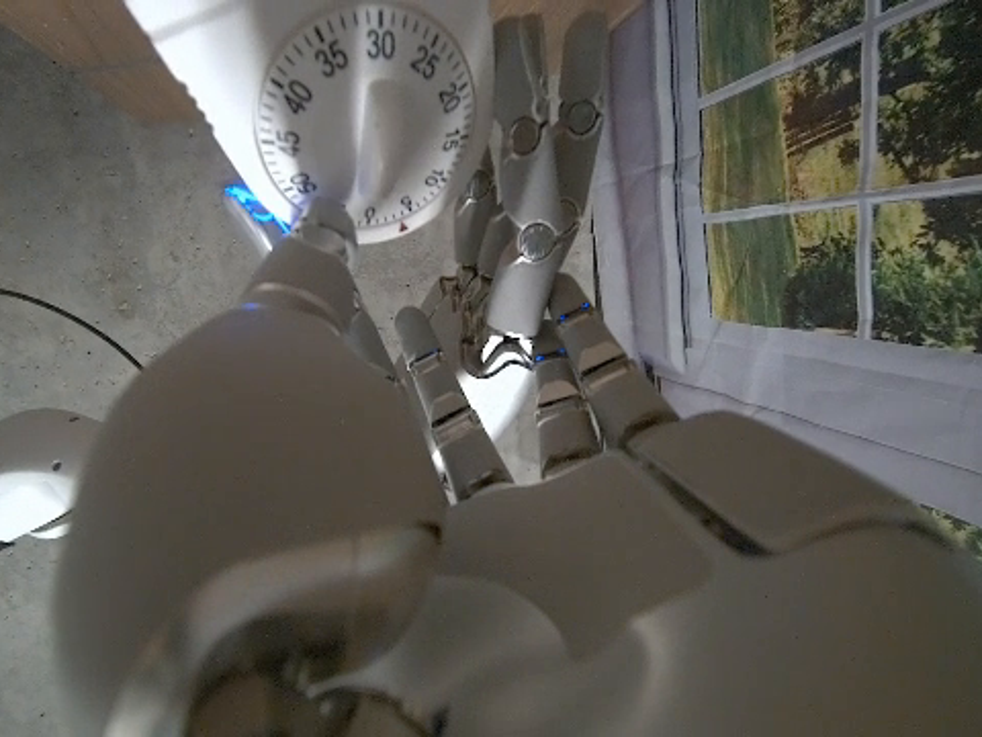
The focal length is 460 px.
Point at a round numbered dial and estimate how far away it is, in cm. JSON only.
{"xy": [369, 93], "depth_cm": 11.7}
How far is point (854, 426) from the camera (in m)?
0.486
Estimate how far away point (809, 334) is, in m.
0.505
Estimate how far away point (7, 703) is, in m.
0.870
